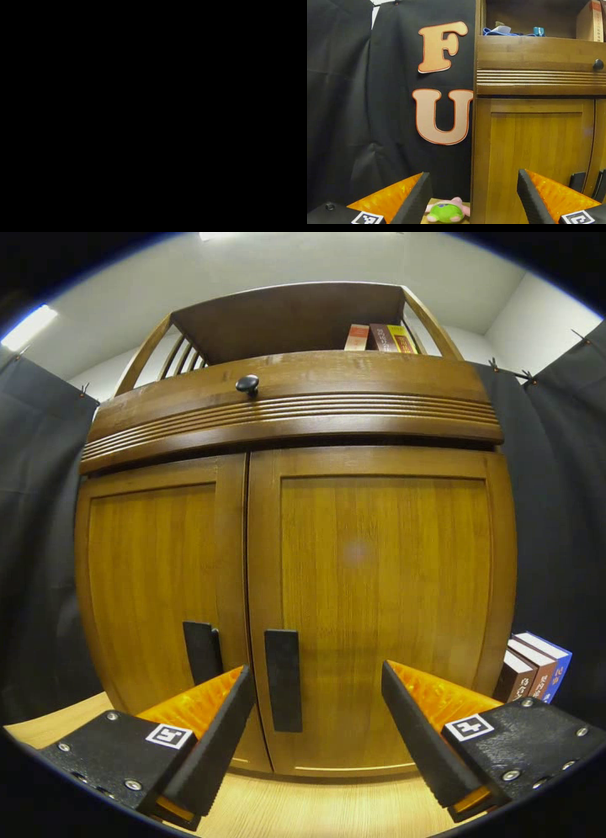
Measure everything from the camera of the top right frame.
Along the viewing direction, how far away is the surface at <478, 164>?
Looks like 399 mm.
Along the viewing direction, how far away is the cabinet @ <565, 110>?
Looks like 363 mm.
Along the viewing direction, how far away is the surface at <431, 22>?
Looks like 1010 mm.
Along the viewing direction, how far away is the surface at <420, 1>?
Looks like 1067 mm.
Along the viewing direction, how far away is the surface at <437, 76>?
Looks like 974 mm.
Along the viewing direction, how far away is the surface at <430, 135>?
Looks like 997 mm.
